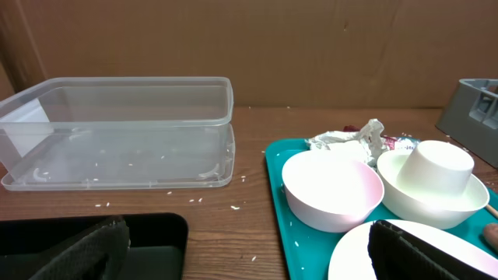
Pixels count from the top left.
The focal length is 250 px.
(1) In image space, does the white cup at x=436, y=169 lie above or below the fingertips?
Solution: above
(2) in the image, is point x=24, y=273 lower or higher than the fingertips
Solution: lower
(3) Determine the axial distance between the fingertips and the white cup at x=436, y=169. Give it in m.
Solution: 0.163 meters
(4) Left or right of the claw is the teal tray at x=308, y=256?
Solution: right
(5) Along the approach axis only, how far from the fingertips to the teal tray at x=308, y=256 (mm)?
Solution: 115 millimeters
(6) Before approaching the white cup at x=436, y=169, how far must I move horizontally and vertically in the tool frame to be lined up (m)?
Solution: 0.206 meters right and 0.078 meters down
